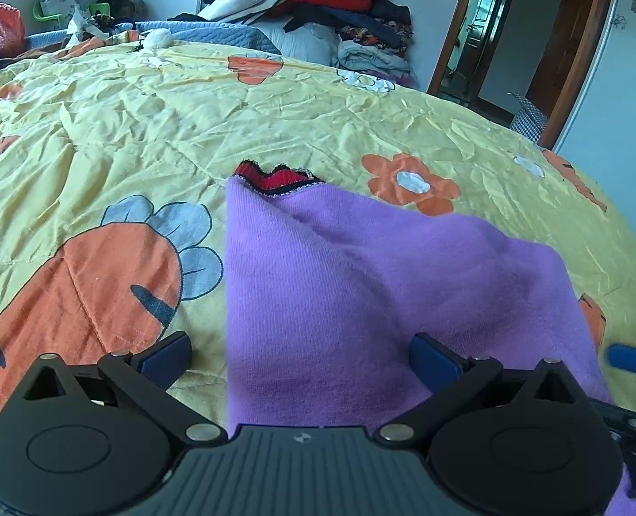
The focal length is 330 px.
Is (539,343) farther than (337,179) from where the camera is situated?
No

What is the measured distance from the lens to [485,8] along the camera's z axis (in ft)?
8.721

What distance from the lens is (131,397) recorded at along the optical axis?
2.60 inches

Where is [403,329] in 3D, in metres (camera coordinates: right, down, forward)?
(0.039, 0.032, 0.143)

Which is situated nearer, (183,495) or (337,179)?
(183,495)

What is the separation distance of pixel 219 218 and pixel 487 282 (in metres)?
0.167

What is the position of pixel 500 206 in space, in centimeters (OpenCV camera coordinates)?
(18.5, -5.2, 29.4)

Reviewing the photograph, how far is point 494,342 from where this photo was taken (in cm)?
14.4

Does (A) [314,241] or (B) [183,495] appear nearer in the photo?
(B) [183,495]

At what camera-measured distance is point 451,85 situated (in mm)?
3185

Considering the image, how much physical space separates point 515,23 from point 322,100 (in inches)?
147.53

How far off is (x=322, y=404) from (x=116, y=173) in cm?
21.9

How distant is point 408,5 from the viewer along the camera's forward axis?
158.2 cm

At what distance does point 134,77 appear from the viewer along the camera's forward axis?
0.351 m

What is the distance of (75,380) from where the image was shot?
0.066 m

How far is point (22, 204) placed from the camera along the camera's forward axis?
0.551 ft

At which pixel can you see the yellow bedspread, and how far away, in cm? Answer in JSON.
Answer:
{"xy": [129, 141], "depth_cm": 24.3}
